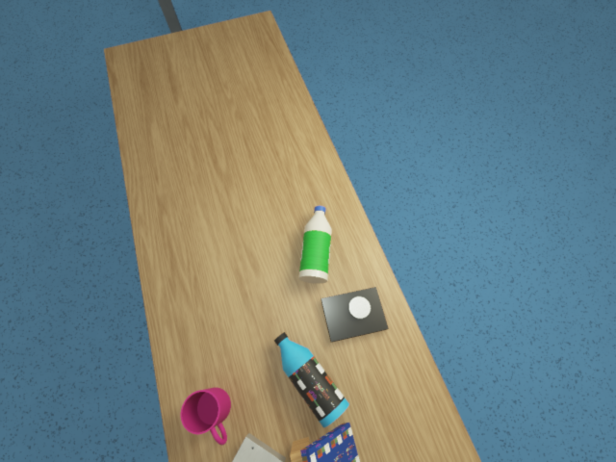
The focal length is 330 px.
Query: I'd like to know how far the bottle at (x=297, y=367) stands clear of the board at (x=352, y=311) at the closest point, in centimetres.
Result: 5
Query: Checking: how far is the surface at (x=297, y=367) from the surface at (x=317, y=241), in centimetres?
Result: 28
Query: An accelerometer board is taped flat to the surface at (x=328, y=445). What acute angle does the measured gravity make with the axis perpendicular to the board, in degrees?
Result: 58
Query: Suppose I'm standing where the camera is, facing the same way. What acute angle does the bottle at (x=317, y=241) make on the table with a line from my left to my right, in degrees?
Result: 84
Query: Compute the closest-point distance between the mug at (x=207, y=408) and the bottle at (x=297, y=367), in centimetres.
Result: 13
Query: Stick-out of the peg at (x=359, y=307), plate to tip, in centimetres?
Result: 1
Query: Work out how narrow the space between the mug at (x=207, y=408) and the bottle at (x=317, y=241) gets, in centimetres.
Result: 29
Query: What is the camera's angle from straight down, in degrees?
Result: 23
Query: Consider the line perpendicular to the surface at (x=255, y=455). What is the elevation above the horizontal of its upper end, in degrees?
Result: 90
